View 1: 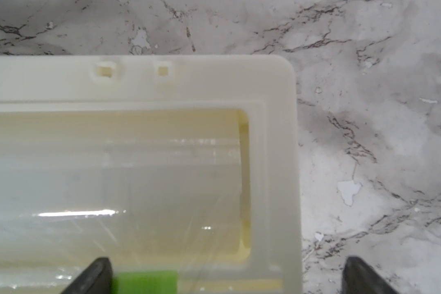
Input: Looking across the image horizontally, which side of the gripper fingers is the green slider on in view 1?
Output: left
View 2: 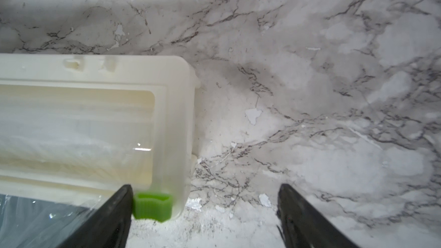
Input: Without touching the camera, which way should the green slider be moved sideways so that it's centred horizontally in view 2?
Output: right
